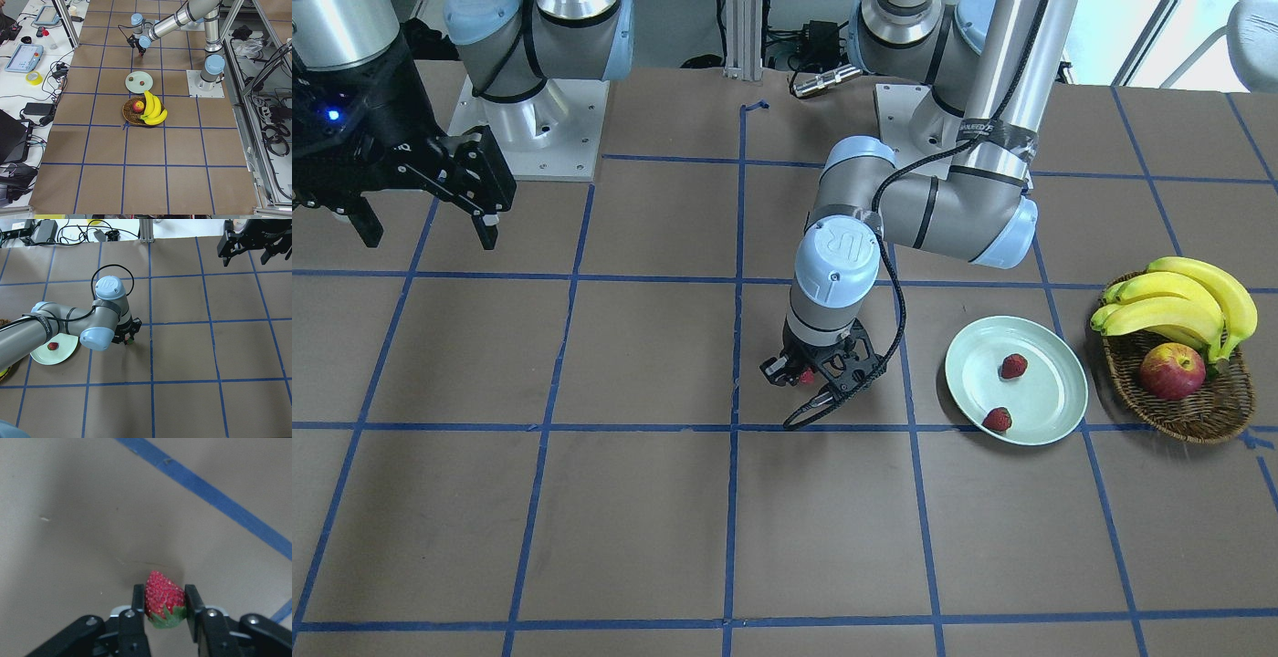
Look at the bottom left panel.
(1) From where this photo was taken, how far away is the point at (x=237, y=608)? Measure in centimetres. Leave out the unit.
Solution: 16.5
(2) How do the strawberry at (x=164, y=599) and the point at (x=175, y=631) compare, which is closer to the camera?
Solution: strawberry at (x=164, y=599)
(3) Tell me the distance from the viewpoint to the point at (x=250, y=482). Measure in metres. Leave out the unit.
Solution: 0.133
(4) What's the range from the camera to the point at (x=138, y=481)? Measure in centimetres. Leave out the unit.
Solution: 13.5
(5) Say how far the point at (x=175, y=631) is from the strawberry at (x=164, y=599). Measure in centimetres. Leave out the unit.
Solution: 5.1
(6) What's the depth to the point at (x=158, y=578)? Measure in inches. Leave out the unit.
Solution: 5.9
